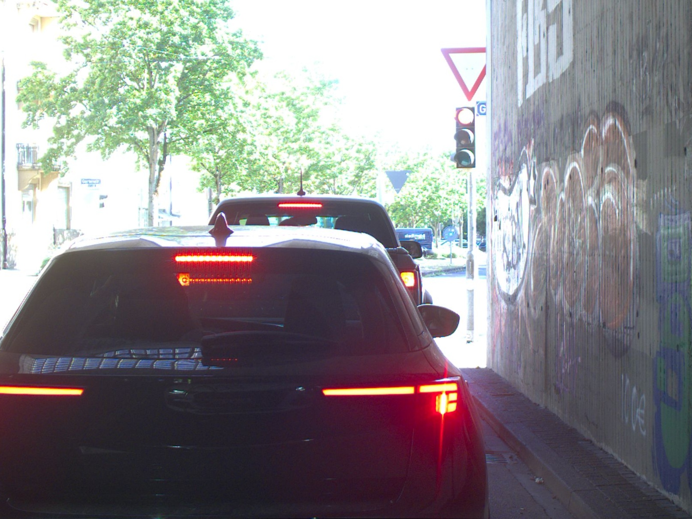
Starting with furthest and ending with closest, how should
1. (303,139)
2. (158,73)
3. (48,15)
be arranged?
1. (303,139)
2. (48,15)
3. (158,73)

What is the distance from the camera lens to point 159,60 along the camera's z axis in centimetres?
5631

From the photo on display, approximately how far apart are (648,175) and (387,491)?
187 inches

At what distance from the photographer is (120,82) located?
196 feet

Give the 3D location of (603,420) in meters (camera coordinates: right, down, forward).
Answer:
(1.75, 1.08, 10.03)

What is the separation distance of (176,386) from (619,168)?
576 cm

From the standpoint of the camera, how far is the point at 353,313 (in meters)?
4.68

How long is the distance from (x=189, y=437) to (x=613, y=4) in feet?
20.3

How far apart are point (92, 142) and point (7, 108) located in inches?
205

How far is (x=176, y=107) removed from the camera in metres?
53.9

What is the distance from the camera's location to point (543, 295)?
1274 cm

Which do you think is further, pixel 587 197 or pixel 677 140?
pixel 587 197

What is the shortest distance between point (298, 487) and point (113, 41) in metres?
57.7

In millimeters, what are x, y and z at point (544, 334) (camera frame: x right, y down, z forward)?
(1704, 638, 12711)

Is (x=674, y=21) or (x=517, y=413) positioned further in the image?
(x=517, y=413)

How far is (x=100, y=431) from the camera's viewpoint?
14.1 feet

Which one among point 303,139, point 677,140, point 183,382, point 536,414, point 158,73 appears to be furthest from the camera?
point 303,139

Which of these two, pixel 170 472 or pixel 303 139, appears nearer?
pixel 170 472

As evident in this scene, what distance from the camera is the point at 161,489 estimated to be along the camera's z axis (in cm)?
426

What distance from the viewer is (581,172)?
1086 centimetres

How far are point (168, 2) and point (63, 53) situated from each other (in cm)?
1179

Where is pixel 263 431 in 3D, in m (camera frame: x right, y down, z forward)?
(-0.24, 0.49, 4.29)

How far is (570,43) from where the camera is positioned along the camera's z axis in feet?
37.3
